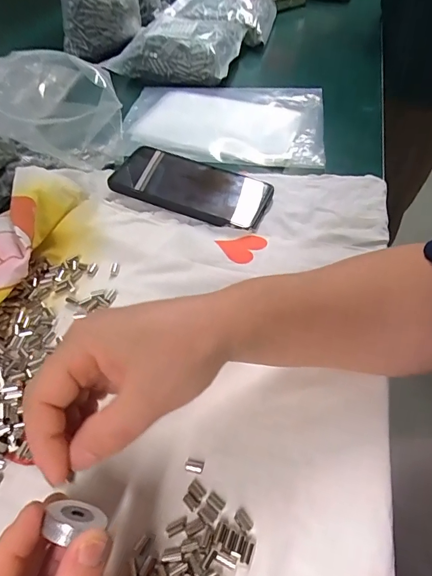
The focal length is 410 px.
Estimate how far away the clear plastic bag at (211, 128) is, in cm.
53.2
